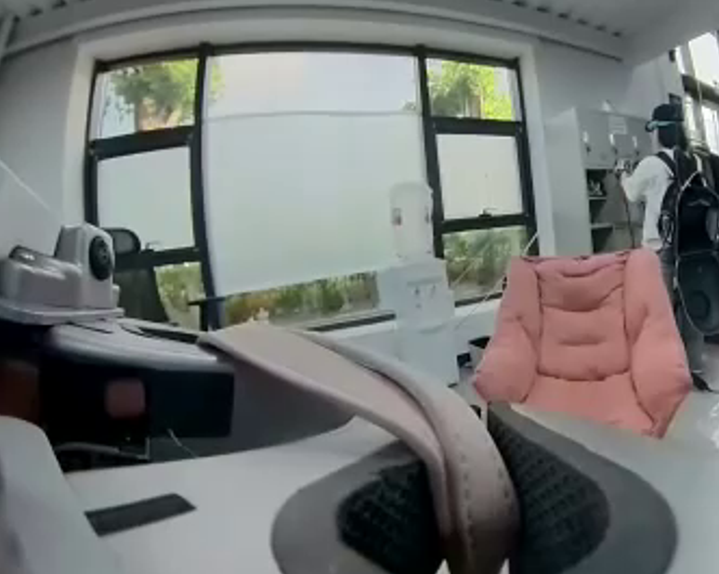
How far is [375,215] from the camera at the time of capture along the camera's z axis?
2618mm

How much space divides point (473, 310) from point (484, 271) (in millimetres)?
452

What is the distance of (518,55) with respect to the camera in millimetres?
2357

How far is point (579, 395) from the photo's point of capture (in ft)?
3.16

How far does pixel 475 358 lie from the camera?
7.453 feet

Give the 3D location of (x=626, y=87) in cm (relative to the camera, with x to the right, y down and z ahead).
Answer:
(261.7, -208.9, 224.1)

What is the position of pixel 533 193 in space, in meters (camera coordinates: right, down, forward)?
(1.527, -0.836, 2.587)

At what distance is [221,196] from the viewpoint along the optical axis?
99.55 inches

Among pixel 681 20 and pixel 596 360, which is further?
pixel 681 20

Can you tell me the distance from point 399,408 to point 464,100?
3057 mm

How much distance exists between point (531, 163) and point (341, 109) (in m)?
1.73

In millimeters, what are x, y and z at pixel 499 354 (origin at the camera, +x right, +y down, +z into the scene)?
(452, 238, 1037)

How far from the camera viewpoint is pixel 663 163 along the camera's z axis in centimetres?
110.9

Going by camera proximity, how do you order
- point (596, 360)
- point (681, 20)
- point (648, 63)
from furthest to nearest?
point (648, 63) → point (681, 20) → point (596, 360)

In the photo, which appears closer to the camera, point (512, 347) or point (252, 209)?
point (512, 347)

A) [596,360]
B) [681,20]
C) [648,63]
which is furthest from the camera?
[648,63]

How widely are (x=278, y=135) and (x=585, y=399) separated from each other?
8.587 feet

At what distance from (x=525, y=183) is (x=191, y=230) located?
2.77 metres

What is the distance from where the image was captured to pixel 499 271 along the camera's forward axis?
277.6 centimetres

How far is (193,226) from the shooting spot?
2490 mm

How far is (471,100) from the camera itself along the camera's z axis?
2.51m

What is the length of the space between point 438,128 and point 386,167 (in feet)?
1.83

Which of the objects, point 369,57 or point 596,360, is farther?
point 369,57
